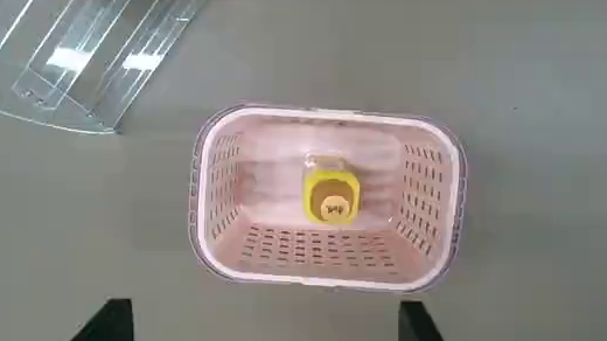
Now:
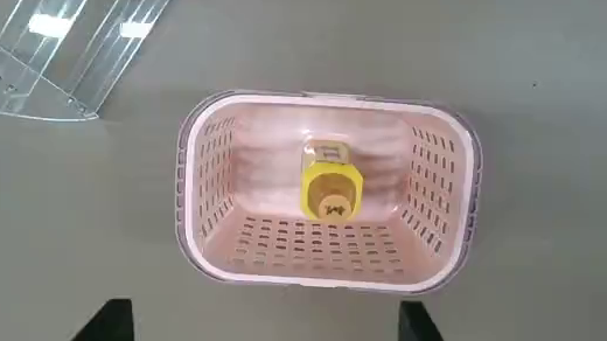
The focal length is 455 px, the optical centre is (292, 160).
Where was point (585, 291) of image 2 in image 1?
[568, 302]
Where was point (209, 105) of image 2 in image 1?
[222, 117]
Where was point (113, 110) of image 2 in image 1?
[129, 126]
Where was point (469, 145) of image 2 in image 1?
[455, 155]
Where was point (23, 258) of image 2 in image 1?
[37, 265]
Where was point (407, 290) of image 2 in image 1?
[402, 289]
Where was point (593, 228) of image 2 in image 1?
[573, 241]
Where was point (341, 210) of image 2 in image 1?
[340, 210]
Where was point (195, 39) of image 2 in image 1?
[207, 62]
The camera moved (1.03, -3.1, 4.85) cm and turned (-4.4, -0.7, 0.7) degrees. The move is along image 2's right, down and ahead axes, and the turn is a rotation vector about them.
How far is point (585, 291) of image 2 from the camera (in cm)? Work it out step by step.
Match in image 1: (568, 302)
Lens distortion: small
Without the rotation = (568, 302) rotated by (4.4, 0.7, -0.7) degrees = (571, 262)
Parallax in y = 262 − 291 = -29 px
Pixels from centre = 262 − 160 = 102 px
Depth = (focal length × move down − pixels from centre × move ahead) ÷ parallax = (455 × (-3.1) − 102 × 4.85) ÷ (-29) = (-1410.5 − 494.7) ÷ (-29) = -1905.2 ÷ (-29) = 65.7 cm
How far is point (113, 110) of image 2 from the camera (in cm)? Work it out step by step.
Match in image 1: (129, 126)
Lens distortion: small
Without the rotation = (129, 126) rotated by (4.4, 0.7, -0.7) degrees = (133, 93)
Parallax in x = 133 − 113 = 20 px
Pixels from centre = 133 − 292 = -159 px
Depth = (focal length × move right − pixels from centre × move ahead) ÷ parallax = (455 × 1.03 − (-159) × 4.85) ÷ 20 = (468.65 − (-771.15)) ÷ 20 = 1239.8 ÷ 20 = 62.0 cm
